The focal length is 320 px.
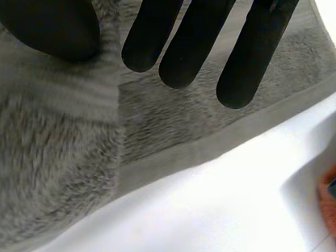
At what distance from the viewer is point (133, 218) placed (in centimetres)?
20.7

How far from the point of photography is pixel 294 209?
0.275 m

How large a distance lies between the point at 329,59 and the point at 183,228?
219 millimetres

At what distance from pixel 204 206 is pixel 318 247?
0.119m

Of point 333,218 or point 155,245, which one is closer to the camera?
point 155,245

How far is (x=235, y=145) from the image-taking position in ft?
0.814

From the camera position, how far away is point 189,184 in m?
0.230

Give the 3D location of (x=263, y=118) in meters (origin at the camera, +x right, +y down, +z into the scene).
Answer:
(0.077, -0.007, 0.266)

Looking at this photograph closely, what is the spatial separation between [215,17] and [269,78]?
6.36 inches

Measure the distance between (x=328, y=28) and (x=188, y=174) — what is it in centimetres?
21.9

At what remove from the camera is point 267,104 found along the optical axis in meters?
0.268

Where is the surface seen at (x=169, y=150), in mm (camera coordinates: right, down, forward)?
(0, 16, 217)

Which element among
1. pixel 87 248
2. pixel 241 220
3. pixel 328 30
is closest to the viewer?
pixel 87 248

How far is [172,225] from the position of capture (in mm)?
222

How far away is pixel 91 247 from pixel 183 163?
0.079 m

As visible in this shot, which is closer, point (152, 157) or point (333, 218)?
point (152, 157)

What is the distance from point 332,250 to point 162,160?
0.183m

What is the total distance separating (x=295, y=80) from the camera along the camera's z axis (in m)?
0.289

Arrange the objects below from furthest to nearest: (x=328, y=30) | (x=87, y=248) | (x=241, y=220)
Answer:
(x=328, y=30), (x=241, y=220), (x=87, y=248)

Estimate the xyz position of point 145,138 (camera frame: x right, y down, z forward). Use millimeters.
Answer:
(-15, 8, 209)

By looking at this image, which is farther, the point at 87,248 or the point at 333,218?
the point at 333,218

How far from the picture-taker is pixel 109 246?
0.648 feet

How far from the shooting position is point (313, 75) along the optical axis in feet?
0.995
